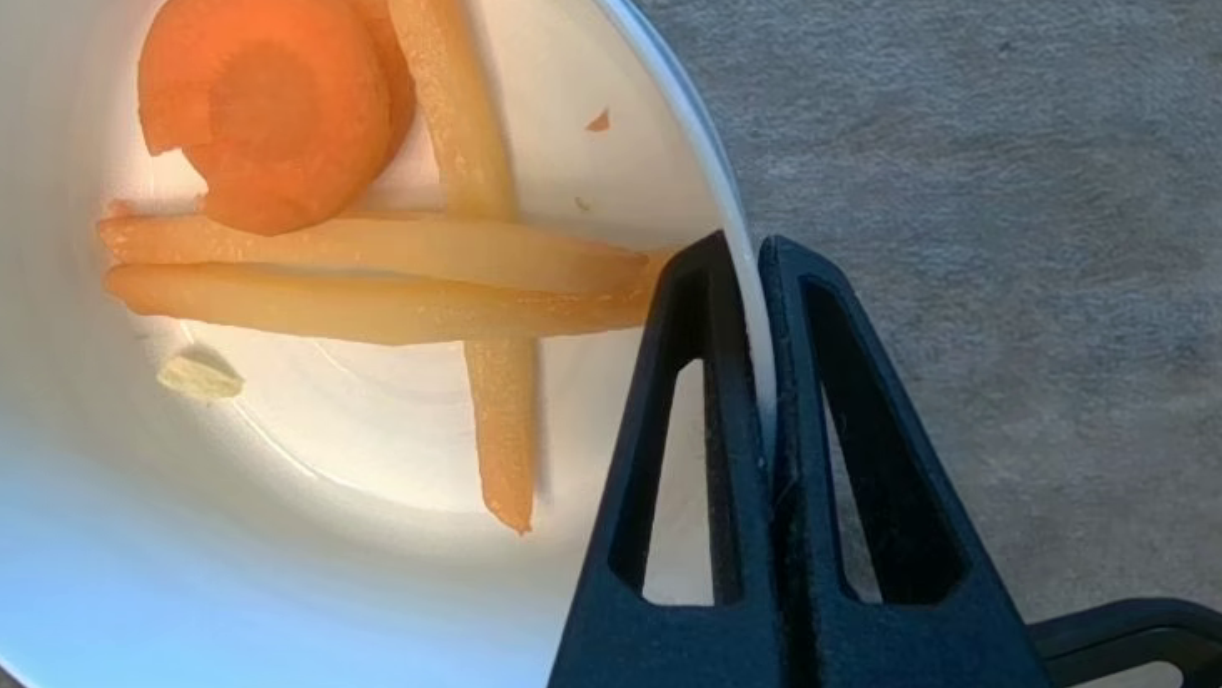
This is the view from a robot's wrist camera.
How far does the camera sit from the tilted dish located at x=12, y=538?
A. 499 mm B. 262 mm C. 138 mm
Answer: C.
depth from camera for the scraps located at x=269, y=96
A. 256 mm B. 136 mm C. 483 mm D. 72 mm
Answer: B.
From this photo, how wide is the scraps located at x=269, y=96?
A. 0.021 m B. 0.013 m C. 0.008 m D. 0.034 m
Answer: D.
